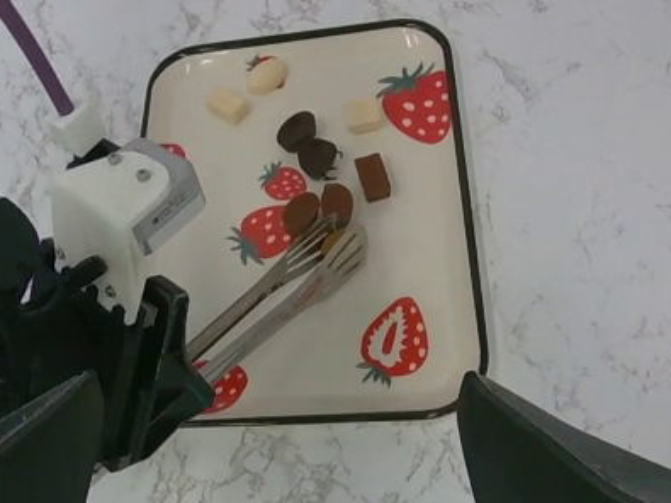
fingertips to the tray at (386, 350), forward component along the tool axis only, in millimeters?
192
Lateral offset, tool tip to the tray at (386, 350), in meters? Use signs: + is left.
-0.075
